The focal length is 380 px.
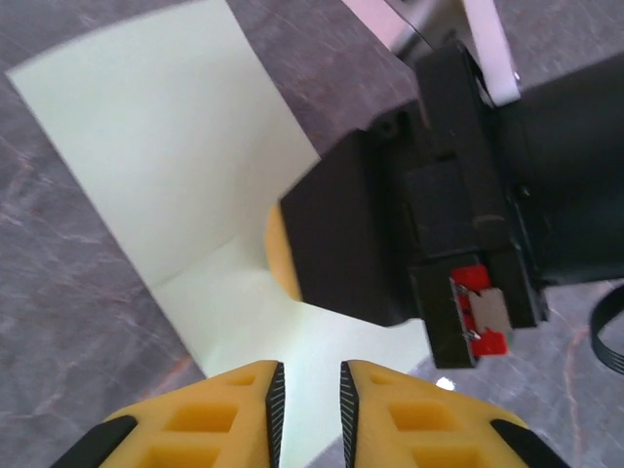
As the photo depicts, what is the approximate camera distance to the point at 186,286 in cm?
15.5

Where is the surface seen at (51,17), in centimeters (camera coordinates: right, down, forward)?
(-10.4, -8.8, 15.4)

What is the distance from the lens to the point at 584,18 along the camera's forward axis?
0.876ft

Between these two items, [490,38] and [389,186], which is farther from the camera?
[389,186]

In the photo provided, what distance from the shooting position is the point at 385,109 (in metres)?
0.200

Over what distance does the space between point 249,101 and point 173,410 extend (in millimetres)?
143

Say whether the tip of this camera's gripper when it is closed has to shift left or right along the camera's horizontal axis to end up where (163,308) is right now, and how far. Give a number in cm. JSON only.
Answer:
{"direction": "left", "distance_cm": 5.8}

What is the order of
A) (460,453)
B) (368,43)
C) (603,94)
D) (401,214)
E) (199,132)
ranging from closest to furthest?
(460,453) < (603,94) < (401,214) < (199,132) < (368,43)

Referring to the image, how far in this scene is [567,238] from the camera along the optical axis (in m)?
0.087

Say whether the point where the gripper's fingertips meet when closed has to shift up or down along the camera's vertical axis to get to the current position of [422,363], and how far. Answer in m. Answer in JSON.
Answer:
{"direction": "down", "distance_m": 0.027}

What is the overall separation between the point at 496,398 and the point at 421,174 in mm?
169

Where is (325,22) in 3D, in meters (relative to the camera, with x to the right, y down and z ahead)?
(0.009, -0.109, 0.196)

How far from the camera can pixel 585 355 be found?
0.724ft

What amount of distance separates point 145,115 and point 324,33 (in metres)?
0.099

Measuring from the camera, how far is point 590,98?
0.084 m

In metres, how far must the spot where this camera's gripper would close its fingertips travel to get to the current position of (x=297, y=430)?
0.083

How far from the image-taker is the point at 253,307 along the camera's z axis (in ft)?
0.534

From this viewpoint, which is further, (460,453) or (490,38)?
(490,38)

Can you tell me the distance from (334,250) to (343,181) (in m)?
0.021

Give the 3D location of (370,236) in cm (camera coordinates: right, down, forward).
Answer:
(1.8, 0.0, 11.0)

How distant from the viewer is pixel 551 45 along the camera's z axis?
0.251 metres

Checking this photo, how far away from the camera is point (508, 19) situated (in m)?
0.242

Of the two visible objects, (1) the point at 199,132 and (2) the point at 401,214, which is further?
(1) the point at 199,132

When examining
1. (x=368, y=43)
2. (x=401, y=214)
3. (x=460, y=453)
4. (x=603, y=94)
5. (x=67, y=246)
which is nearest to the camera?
(x=460, y=453)

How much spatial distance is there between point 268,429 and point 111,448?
0.029m

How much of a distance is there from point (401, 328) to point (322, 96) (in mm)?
120

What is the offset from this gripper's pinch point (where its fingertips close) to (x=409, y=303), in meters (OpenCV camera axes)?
(0.029, -0.014, 0.019)
